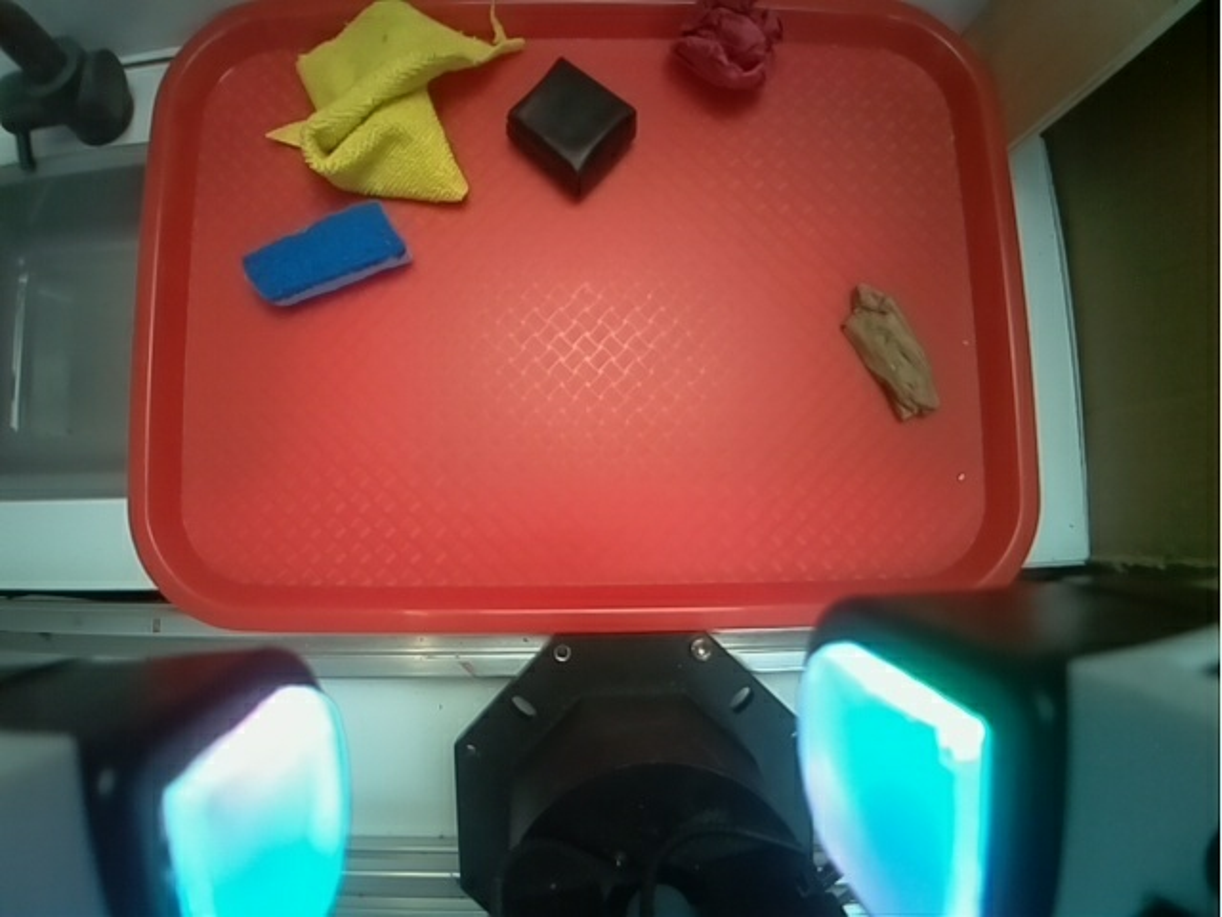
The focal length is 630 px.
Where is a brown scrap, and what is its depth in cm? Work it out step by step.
Position in the image: (892, 352)
Endpoints: (853, 290), (929, 412)
Span in the image = sqrt((929 - 853)^2 + (412 - 290)^2) = 144 px
Actual span: about 6.5 cm
Depth = focal length * actual span / span in the image = 630 * 6.5 / 144 = 28.4 cm
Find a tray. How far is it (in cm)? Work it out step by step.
Position in the image: (573, 574)
Endpoints: (138, 316), (1022, 316)
Span in the image = 1022 - 138 = 884 px
Actual span: about 40.0 cm
Depth = focal length * actual span / span in the image = 630 * 40.0 / 884 = 28.5 cm
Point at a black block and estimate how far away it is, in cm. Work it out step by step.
Position in the image: (571, 127)
Endpoints: (531, 89), (614, 163)
Span in the image = sqrt((614 - 531)^2 + (163 - 89)^2) = 111 px
Actual span: about 4.8 cm
Depth = focal length * actual span / span in the image = 630 * 4.8 / 111 = 27.2 cm
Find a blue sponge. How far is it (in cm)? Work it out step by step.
Position in the image: (325, 255)
Endpoints: (252, 282), (395, 229)
Span in the image = sqrt((395 - 252)^2 + (282 - 229)^2) = 153 px
Actual span: about 6.7 cm
Depth = focal length * actual span / span in the image = 630 * 6.7 / 153 = 27.6 cm
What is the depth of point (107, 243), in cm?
29.2
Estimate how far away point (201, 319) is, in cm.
28.1
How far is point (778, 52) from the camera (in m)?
0.300
